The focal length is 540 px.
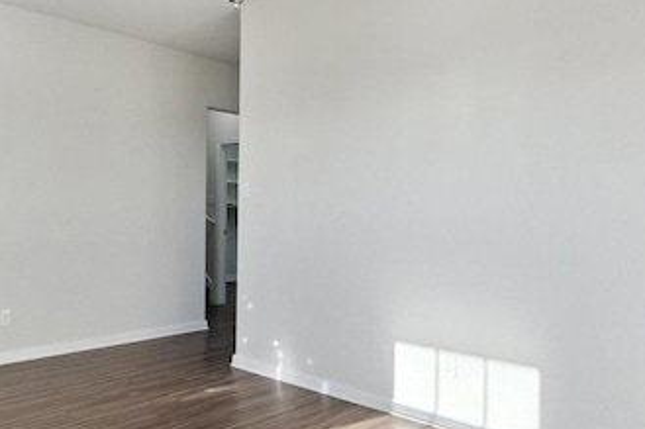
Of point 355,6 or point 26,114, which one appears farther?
point 26,114

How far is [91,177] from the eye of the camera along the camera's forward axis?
187 inches

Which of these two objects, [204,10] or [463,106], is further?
[204,10]

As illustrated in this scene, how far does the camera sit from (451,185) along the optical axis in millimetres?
3188

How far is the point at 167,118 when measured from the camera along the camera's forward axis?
17.7 feet

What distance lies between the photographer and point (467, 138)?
3143 mm

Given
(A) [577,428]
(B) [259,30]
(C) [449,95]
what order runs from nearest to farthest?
(A) [577,428]
(C) [449,95]
(B) [259,30]

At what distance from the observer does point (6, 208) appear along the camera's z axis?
13.7 feet

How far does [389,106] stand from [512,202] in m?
0.98

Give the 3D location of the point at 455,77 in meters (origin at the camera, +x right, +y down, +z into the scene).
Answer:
(0.72, -0.75, 3.20)

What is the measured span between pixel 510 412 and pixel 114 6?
406 centimetres

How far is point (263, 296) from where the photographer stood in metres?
4.08

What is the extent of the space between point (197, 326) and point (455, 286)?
330cm

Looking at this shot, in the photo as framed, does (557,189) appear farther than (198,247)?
No

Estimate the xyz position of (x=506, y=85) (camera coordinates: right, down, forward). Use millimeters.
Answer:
(942, -662, 3015)

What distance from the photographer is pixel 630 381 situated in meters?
2.58

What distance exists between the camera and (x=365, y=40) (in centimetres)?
360

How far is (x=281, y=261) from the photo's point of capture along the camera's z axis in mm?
3984

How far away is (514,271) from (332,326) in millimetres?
1285

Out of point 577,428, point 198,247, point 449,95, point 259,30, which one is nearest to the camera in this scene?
point 577,428

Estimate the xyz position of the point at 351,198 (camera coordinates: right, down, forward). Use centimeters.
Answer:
(17, -9, 362)

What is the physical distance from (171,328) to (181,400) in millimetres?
2046

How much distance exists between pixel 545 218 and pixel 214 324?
13.2 ft
